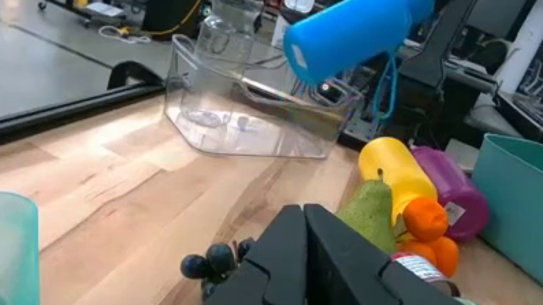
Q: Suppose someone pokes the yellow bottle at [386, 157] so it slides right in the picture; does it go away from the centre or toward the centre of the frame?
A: away from the centre
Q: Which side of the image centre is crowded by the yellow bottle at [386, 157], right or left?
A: right
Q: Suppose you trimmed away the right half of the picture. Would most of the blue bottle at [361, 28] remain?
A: no
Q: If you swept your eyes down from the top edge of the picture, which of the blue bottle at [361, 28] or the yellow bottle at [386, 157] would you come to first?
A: the blue bottle
